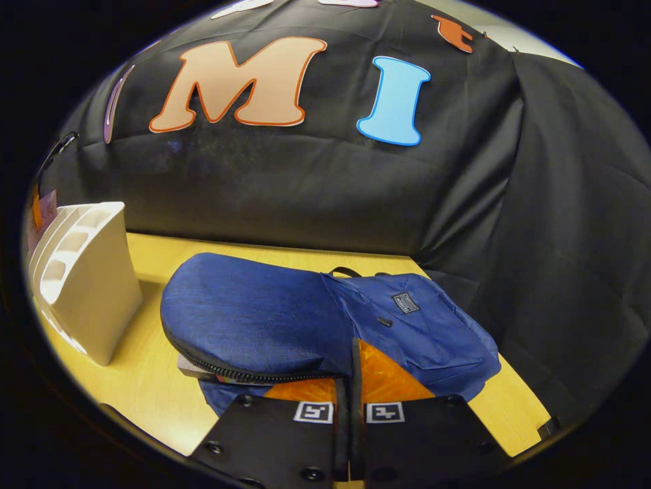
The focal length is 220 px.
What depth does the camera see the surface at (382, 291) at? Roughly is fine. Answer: 30 cm or so.
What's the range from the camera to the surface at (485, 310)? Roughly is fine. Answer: Close to 69 cm.
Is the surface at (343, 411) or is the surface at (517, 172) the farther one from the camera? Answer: The surface at (517, 172) is the farther one.
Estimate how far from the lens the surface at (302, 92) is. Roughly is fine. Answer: 39 cm, roughly.
